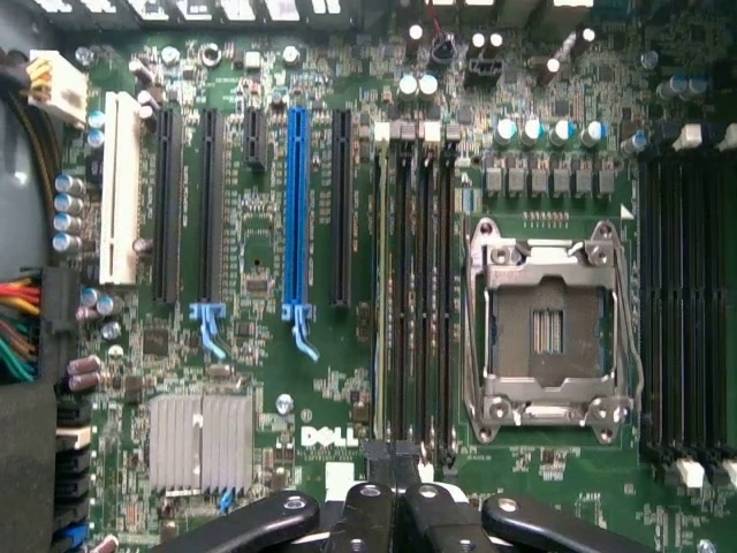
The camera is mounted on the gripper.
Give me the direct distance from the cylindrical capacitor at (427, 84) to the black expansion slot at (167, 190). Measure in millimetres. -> Estimated: 129 millimeters.
